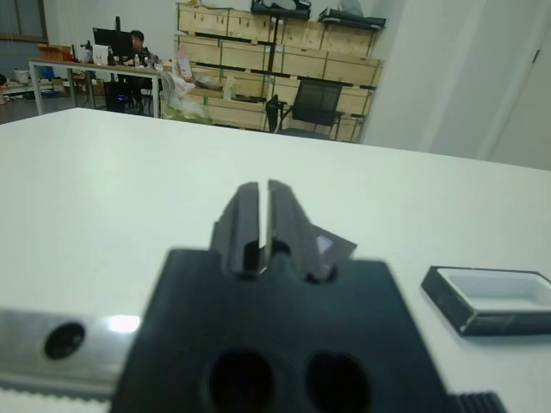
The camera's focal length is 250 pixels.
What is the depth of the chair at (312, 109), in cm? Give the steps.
True size ≈ 59.8 cm
Opposite edges: (267, 104), (338, 112)
Size in the image = sqrt((338 - 267)^2 + (112 - 104)^2) = 71 px
Distance from the camera = focal length * true size / size in the image = 250 * 59.8 / 71 = 210.6 cm
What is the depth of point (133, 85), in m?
3.303
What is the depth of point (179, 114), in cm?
212.6
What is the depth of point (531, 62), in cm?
163.9
